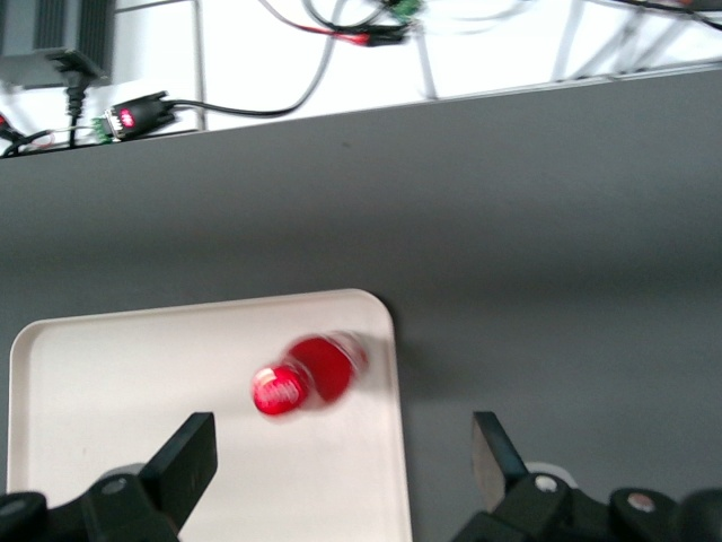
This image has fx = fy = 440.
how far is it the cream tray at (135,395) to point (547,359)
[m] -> 0.395 m
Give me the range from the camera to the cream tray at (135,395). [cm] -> 42.5 cm
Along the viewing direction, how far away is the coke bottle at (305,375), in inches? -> 10.6 in
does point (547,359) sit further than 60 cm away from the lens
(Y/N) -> N
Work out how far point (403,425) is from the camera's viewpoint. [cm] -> 39.9 cm
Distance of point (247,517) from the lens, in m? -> 0.400 m
